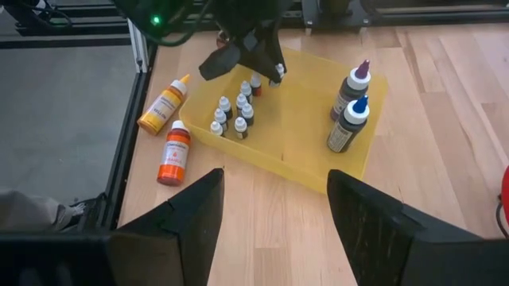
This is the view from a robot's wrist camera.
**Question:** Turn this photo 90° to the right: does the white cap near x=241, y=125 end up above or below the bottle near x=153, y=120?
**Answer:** below

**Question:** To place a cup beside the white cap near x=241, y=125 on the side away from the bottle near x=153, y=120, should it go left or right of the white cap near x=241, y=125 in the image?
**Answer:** right

